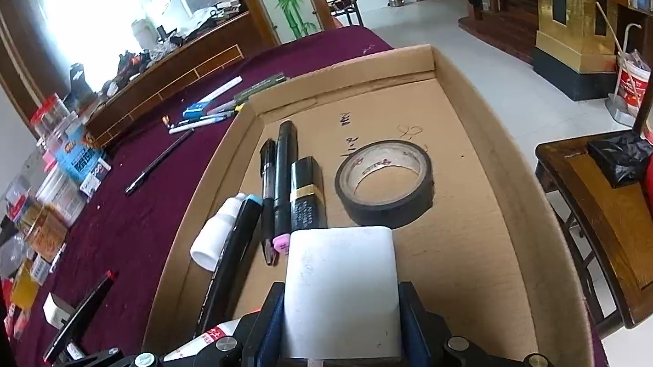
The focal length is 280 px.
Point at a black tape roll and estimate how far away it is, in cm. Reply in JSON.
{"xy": [399, 212], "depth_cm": 14.8}
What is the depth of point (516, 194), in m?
0.119
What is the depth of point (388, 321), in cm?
9.6
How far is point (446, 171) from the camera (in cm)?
17.0
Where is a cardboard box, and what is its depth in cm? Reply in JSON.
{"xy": [486, 260], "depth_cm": 12.7}
